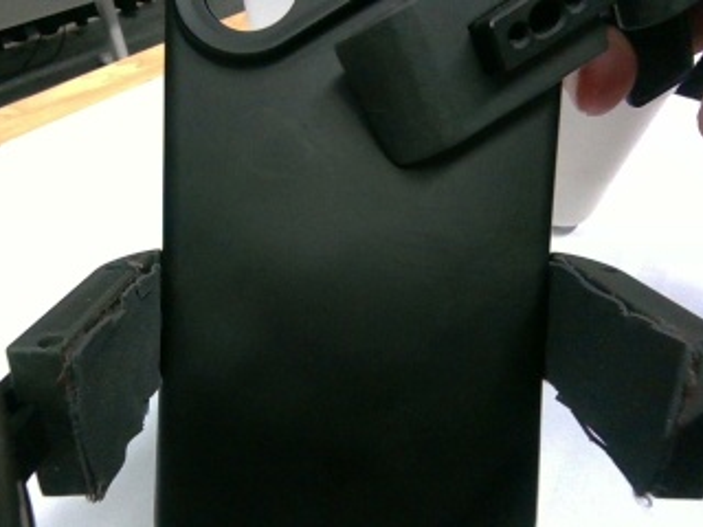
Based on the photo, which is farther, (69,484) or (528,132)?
(528,132)

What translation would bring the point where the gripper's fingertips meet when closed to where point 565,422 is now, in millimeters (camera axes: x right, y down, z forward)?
(93, 63, 104)

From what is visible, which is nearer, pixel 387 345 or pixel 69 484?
pixel 69 484

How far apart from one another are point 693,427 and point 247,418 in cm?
7.0

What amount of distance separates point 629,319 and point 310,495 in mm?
64

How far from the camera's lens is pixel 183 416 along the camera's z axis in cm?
9.0

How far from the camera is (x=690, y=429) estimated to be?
67mm

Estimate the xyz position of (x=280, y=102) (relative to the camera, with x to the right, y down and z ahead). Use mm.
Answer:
(-13, -30, 86)

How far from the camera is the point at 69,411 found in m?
0.06

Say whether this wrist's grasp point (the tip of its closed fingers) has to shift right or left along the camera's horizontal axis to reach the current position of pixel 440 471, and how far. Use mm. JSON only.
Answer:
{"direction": "right", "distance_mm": 17}

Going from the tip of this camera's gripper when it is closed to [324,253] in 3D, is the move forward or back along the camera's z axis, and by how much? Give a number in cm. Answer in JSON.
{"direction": "back", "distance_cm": 2.4}

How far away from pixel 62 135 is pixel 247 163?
0.33m

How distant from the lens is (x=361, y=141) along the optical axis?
0.09m

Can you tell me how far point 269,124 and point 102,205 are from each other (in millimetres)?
250

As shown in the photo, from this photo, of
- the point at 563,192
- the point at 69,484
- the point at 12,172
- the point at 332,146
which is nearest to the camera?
the point at 69,484

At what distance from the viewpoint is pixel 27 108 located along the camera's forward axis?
1.308 feet

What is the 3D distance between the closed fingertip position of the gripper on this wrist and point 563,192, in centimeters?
20.3

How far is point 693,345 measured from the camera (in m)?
0.07

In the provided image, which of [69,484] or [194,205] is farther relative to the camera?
[194,205]

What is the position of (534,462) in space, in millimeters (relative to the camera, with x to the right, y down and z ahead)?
(36, 39, 97)

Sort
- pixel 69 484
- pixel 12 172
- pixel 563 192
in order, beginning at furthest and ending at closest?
pixel 12 172
pixel 563 192
pixel 69 484

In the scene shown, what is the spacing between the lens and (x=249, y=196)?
3.42 inches

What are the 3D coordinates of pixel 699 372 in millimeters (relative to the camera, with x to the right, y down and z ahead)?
(44, 14, 64)

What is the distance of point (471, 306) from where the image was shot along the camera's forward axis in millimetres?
92

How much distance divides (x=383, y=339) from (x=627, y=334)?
0.128 ft

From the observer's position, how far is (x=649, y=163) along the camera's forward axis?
1.154ft

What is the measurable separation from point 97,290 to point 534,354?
8.1cm
